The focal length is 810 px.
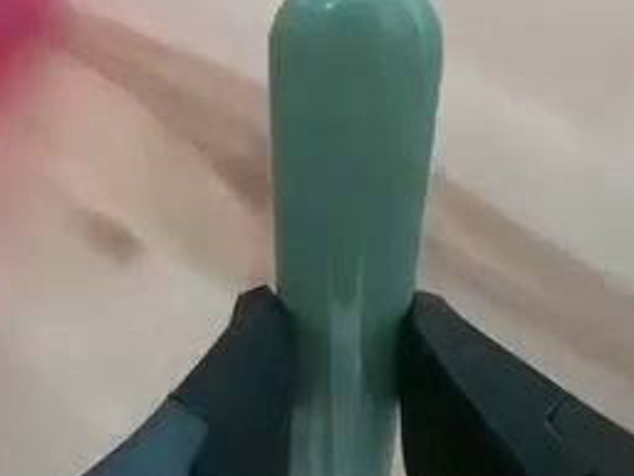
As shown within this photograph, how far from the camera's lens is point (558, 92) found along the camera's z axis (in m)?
0.22

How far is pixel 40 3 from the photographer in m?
0.24

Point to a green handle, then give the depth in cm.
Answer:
[352, 154], 9.2 cm

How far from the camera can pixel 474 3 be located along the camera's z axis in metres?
0.23

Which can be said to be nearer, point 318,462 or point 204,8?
point 318,462

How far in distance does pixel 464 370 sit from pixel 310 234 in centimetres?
2.4

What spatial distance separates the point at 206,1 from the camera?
0.24 m

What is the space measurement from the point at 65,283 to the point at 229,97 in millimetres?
71

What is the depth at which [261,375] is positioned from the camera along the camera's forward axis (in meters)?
0.08

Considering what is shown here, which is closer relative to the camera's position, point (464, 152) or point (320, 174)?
point (320, 174)

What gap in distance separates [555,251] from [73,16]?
0.522 ft

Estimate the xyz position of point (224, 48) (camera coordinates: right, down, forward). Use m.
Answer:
(-0.028, -0.056, 0.235)

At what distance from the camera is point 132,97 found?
23.7 cm

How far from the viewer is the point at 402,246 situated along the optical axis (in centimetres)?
9.8

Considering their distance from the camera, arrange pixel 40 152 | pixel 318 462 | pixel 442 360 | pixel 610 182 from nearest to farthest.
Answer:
pixel 442 360, pixel 318 462, pixel 610 182, pixel 40 152

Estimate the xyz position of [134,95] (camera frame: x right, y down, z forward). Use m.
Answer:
(-0.054, -0.042, 0.237)

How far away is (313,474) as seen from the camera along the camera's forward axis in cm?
11.0

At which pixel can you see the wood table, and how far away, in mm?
(612, 83), 216 mm
